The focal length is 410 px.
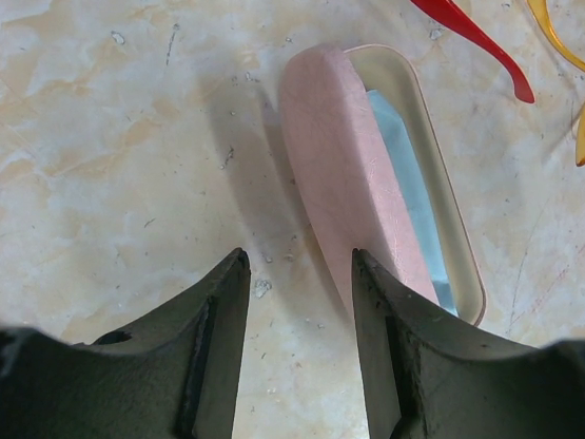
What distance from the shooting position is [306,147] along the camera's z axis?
0.17 m

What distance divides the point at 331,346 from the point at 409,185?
94 mm

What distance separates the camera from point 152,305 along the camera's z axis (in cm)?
18.7

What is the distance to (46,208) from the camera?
0.17 m

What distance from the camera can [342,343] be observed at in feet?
0.72

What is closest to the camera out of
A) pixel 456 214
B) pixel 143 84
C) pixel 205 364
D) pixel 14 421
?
pixel 14 421

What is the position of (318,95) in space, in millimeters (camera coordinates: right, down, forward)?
(10, -46, 153)

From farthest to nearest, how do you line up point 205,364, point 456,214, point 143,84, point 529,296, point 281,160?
point 529,296 → point 456,214 → point 281,160 → point 143,84 → point 205,364

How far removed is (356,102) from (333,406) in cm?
16.1

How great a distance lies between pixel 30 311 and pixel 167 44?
127 millimetres

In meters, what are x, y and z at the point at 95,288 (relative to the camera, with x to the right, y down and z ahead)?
(-0.085, 0.030, 0.178)

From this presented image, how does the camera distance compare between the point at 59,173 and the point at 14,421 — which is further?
the point at 59,173

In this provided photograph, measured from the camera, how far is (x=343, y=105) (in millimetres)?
143

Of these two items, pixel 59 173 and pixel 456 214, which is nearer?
pixel 59 173

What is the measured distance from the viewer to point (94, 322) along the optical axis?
17.9 cm

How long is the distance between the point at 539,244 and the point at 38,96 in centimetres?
29.1

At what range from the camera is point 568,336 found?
0.921 ft

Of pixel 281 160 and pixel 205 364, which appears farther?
pixel 281 160

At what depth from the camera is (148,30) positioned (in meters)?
0.18

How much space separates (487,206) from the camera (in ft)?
0.82

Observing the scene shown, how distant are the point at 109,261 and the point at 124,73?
3.21 inches

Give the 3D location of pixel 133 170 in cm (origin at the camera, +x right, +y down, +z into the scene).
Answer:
(-7.0, -2.2, 18.0)

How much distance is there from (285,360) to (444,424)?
0.516ft
